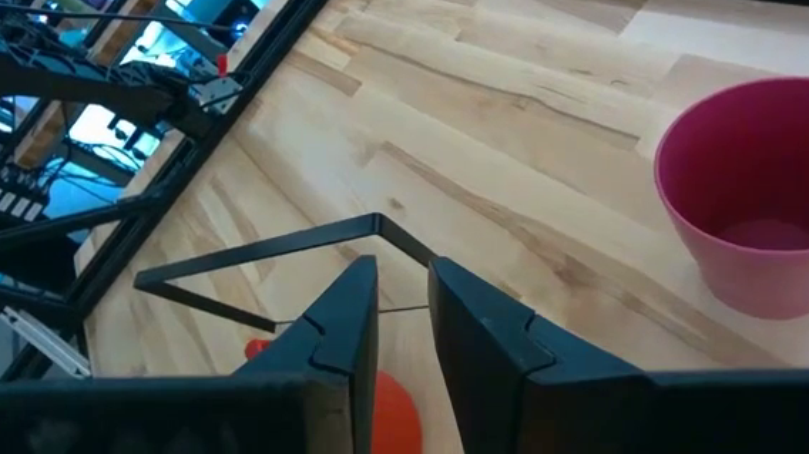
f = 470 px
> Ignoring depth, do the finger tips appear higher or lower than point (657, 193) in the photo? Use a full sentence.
In the photo, the finger tips appear lower than point (657, 193).
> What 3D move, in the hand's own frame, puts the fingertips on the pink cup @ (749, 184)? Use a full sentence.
It's 193 mm to the right, 25 mm down and 137 mm forward in the gripper's frame.
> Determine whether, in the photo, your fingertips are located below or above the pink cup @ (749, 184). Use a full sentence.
The fingertips appear below the pink cup @ (749, 184) in the photo.
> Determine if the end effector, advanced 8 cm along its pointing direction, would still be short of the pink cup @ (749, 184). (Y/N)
Y
